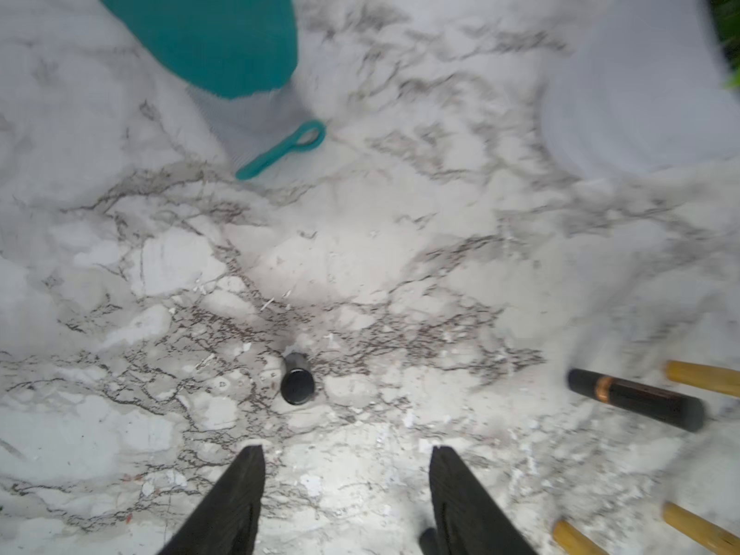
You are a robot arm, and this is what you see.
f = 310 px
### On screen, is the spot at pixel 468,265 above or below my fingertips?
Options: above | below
above

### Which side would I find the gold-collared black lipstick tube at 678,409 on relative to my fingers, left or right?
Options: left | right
right

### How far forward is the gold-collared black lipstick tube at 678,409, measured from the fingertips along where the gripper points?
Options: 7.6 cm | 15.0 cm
7.6 cm

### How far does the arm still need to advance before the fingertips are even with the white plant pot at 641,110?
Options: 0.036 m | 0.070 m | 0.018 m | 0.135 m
0.135 m

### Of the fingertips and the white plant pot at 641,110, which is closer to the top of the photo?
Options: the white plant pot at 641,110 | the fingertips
the white plant pot at 641,110

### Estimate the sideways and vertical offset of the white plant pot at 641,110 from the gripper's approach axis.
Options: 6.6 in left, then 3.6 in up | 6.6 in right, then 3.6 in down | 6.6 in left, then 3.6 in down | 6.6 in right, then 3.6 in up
6.6 in right, then 3.6 in up

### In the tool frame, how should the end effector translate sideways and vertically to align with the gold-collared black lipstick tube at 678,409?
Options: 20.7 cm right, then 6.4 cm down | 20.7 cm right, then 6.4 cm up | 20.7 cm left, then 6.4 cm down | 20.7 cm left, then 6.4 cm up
20.7 cm right, then 6.4 cm down

